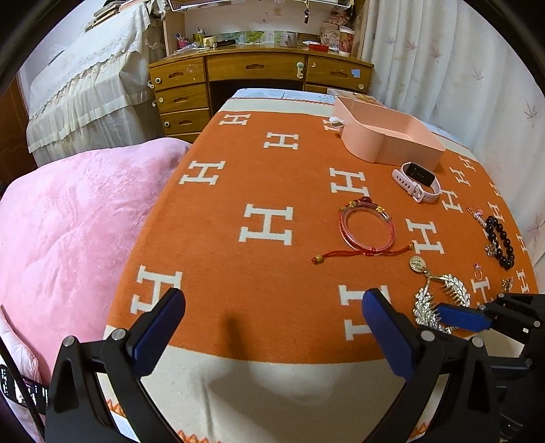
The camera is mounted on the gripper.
Can you tell me which is farther away, point <348, 341> or the wooden desk seen at <259, 68>?
[A] the wooden desk seen at <259, 68>
[B] point <348, 341>
-> [A] the wooden desk seen at <259, 68>
Taking point <297, 322> as the reference, how far behind it is point <177, 132> in depth?
[A] 38.9 cm
[B] 95.8 cm
[C] 24.7 cm
[D] 61.0 cm
-> [B] 95.8 cm
Compute the norm of the vector from point <348, 341> to the wooden desk seen at <259, 68>.
[A] 111.0 cm
[B] 64.1 cm
-> [A] 111.0 cm
What depth does the camera see point <129, 325> at?
[A] 13.0 cm
[B] 24.2 cm
-> [A] 13.0 cm
